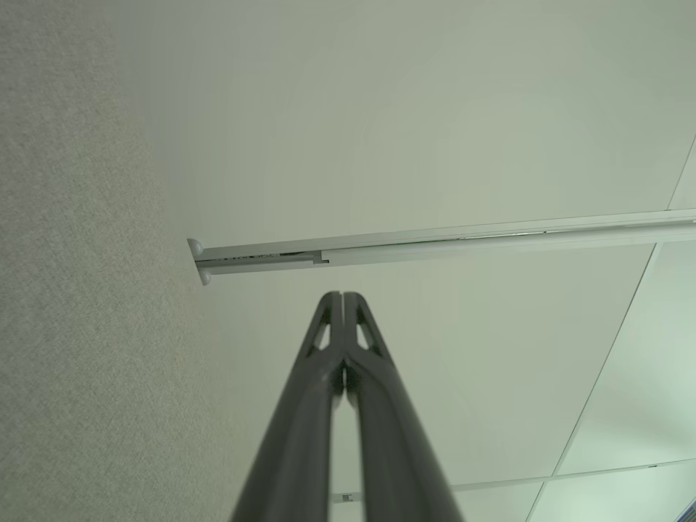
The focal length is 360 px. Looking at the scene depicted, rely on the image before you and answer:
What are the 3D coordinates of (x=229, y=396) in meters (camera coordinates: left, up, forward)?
(0.153, -0.176, 0.458)

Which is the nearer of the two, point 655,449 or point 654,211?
point 654,211

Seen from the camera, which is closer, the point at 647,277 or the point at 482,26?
the point at 482,26

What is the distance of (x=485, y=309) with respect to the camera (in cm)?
88.9

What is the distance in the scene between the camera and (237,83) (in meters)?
0.63

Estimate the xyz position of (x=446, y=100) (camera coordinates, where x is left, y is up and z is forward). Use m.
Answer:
(-0.182, 0.293, 0.655)

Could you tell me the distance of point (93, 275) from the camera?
0.22 metres

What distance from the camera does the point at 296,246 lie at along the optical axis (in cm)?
77.9

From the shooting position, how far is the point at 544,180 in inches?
28.81

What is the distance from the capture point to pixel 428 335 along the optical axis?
3.008ft

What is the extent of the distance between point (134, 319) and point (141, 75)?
54.1cm

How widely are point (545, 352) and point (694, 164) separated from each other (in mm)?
551

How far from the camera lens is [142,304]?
0.904 feet

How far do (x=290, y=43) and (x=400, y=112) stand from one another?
22.1 centimetres

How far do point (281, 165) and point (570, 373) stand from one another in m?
0.98

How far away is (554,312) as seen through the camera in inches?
35.52

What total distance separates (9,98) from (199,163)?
1.759 feet

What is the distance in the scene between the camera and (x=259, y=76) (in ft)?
2.05

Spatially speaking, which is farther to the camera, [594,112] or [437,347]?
[437,347]

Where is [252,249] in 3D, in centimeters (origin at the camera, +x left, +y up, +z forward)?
(20.5, 2.5, 78.2)

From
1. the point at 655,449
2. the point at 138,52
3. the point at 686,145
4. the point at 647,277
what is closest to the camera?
the point at 138,52

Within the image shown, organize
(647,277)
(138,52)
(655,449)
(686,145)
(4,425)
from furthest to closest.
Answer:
1. (655,449)
2. (647,277)
3. (686,145)
4. (138,52)
5. (4,425)

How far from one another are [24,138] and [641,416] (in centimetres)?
156.6
